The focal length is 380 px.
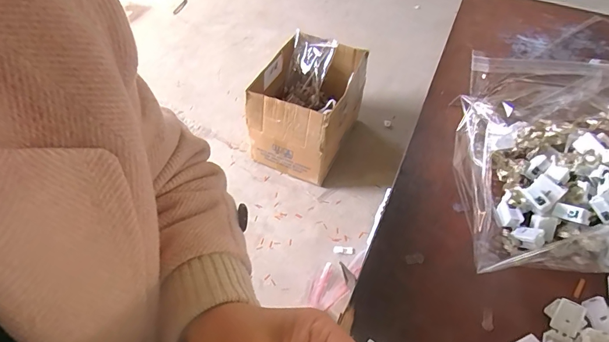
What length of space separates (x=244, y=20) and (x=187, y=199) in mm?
1761

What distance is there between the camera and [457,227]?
390mm

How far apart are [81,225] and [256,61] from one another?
155.3cm

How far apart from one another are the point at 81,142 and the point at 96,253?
6.5cm

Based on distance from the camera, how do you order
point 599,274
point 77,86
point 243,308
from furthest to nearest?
point 599,274 > point 243,308 > point 77,86

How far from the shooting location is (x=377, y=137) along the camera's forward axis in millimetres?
1462

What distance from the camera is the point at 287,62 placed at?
4.350 feet

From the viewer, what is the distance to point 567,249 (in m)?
0.367

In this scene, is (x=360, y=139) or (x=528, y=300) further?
(x=360, y=139)

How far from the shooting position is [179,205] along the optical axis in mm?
319

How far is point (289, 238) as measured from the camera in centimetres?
116.7

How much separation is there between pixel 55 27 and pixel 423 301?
13.56 inches

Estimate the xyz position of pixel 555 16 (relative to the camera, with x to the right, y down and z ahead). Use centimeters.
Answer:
(44.7, -27.6, 67.6)

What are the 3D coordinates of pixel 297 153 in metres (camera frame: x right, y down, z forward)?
(-0.021, -0.056, 1.187)

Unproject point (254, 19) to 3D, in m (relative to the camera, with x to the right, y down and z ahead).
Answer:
(-0.252, -0.770, 1.920)

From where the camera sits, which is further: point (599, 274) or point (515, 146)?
point (515, 146)

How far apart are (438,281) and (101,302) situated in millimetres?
285

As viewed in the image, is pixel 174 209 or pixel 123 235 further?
pixel 174 209

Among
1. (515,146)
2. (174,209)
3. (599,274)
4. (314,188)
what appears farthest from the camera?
(314,188)

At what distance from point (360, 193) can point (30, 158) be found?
112.4 centimetres

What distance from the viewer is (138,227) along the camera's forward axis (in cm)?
23.7

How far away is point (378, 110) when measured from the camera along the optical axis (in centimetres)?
155.0

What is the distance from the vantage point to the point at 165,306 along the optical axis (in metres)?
0.260
